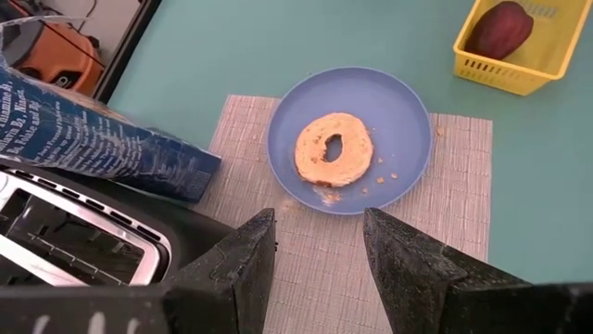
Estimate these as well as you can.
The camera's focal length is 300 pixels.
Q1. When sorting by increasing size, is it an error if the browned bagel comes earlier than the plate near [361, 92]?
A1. no

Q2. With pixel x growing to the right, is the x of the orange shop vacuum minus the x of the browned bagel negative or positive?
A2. negative

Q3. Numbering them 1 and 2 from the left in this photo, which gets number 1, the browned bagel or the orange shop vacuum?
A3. the orange shop vacuum

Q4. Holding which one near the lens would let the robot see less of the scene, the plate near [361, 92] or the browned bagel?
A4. the plate

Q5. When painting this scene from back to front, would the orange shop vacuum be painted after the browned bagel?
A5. no

